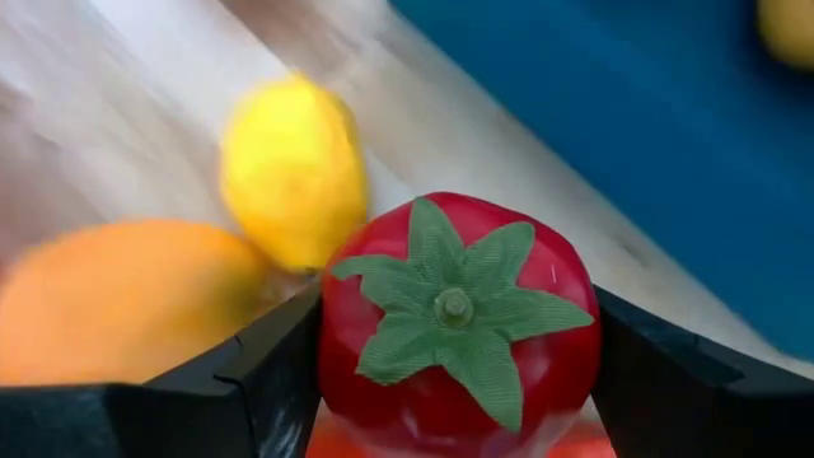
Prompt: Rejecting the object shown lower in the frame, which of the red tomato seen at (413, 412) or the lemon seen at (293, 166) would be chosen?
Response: The lemon

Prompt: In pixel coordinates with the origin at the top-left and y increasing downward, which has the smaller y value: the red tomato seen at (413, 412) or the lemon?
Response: The lemon

